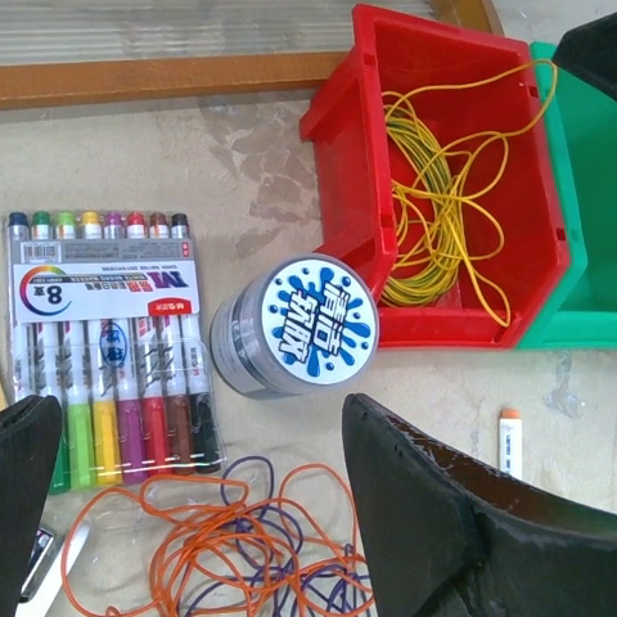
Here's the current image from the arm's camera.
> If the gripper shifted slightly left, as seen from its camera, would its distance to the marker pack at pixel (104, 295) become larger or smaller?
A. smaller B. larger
A
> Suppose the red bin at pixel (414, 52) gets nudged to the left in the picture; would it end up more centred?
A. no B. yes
B
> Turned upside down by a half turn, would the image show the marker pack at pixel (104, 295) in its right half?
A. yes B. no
A
